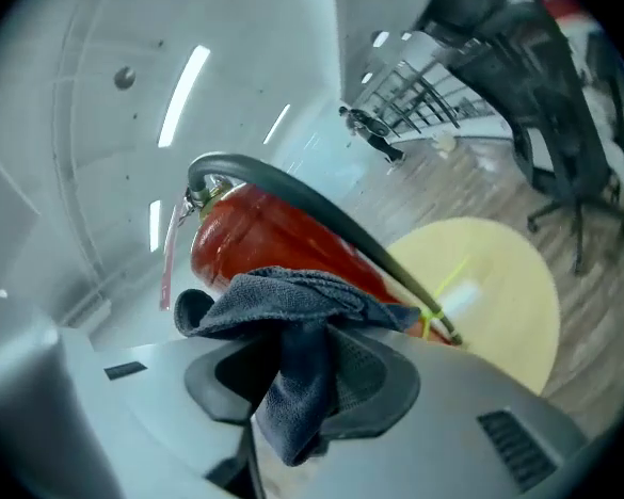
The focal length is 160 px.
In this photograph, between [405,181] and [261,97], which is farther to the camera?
[261,97]

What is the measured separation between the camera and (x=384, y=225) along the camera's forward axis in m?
2.128

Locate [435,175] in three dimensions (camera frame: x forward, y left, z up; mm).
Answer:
(1708, -1635, 945)

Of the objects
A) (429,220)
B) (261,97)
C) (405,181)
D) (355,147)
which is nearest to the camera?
(429,220)

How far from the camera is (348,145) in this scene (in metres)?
4.477

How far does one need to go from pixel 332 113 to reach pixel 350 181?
227.7cm

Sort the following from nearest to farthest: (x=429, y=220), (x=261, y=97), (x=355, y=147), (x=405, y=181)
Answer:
1. (x=429, y=220)
2. (x=405, y=181)
3. (x=261, y=97)
4. (x=355, y=147)

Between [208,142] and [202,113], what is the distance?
2.909 ft

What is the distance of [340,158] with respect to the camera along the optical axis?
476.2cm

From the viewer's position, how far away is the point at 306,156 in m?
4.884

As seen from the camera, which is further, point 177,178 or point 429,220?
point 177,178

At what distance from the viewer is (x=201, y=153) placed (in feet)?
9.955

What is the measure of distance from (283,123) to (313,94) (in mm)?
1328

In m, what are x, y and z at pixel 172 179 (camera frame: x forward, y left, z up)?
(2.714, 3.144, 1.547)

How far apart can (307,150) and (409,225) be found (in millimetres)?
4467

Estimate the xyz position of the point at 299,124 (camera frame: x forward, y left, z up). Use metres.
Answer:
(4.293, 0.372, 3.984)

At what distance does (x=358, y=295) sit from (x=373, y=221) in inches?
103.12

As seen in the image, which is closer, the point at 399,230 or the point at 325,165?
the point at 399,230

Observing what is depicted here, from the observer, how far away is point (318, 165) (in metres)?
5.022

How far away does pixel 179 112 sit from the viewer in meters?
1.116

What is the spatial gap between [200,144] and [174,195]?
1405 mm

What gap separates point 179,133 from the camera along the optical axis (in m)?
2.077

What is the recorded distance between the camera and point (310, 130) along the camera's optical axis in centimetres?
438.0
